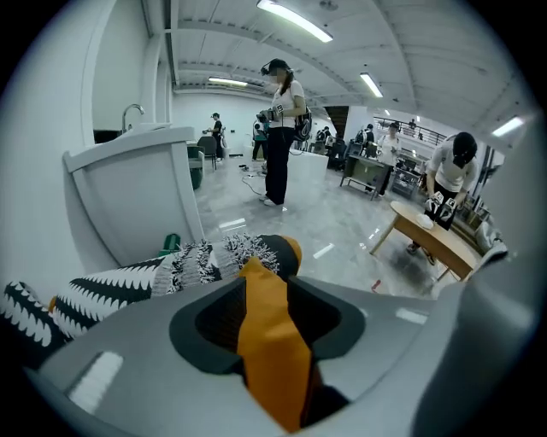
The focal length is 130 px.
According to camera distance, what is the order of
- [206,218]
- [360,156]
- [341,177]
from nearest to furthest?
[206,218], [360,156], [341,177]

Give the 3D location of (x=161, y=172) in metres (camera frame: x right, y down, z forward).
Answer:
(-0.398, -0.160, 0.365)

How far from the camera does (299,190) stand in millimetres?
2201

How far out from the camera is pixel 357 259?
947mm

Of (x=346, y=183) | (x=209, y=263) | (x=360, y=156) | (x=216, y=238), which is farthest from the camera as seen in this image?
(x=346, y=183)

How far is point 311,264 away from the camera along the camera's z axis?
891mm

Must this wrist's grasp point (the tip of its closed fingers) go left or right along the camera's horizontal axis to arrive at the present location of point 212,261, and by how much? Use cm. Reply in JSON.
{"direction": "left", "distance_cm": 10.3}

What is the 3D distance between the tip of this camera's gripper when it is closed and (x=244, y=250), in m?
0.119

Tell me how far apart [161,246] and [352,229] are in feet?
5.458

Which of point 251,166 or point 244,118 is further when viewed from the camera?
point 244,118

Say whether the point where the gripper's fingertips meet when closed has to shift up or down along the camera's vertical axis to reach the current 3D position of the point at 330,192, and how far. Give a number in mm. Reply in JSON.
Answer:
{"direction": "up", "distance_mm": 521}

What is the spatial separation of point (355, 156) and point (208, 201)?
2.859 m

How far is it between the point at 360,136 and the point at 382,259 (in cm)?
468.9

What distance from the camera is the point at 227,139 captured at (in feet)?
15.132

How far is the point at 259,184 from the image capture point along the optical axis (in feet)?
7.425

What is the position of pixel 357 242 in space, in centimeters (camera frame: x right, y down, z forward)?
(85.6, 25.8, 113.5)

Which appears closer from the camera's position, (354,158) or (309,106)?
(354,158)

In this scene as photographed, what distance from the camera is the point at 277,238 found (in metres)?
0.268

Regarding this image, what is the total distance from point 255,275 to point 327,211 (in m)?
1.675

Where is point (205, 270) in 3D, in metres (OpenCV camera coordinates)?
(-0.101, 0.082, 0.175)

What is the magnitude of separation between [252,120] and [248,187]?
14.684ft

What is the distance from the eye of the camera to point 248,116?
4.528 metres

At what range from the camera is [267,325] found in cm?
11.2

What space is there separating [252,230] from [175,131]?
0.943 meters

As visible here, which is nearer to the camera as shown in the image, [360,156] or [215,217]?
[215,217]

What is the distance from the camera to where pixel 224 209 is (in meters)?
1.417

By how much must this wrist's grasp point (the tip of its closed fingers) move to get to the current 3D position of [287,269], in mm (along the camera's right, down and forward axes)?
(22, 45, 121)
